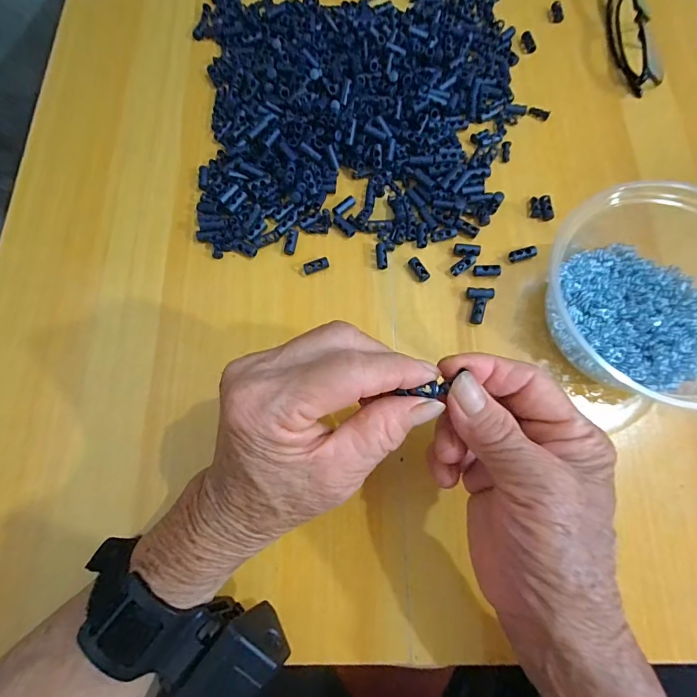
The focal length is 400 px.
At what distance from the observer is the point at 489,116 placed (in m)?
0.324

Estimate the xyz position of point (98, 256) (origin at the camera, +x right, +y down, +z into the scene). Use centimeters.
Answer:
(-18.8, -6.9, 29.9)

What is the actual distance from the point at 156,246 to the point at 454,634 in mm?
324

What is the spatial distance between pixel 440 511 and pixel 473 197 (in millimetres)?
225

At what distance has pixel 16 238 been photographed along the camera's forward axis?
29.8 centimetres

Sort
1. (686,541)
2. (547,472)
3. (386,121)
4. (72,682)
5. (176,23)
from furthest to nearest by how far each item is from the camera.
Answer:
(176,23) → (386,121) → (686,541) → (72,682) → (547,472)

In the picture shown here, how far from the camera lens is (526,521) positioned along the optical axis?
0.519ft

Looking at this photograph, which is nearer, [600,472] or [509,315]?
[600,472]

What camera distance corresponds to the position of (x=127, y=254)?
300mm

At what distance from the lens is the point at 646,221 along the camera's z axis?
29.7 centimetres

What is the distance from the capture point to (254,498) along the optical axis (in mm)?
169

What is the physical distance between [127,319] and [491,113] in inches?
12.91

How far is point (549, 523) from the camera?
0.155m

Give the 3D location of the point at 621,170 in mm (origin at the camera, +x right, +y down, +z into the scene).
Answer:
(215, -140, 313)

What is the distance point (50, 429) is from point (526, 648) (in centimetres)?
30.2

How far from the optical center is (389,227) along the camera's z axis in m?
0.298

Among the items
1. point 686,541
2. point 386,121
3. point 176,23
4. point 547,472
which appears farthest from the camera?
point 176,23

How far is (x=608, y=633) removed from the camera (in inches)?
6.13

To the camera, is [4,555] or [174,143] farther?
[174,143]

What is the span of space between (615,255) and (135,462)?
1.145 ft

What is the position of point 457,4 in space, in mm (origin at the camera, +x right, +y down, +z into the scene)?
(98, -311, 360)

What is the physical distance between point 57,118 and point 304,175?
22.8 centimetres

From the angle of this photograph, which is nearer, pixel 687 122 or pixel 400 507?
pixel 400 507
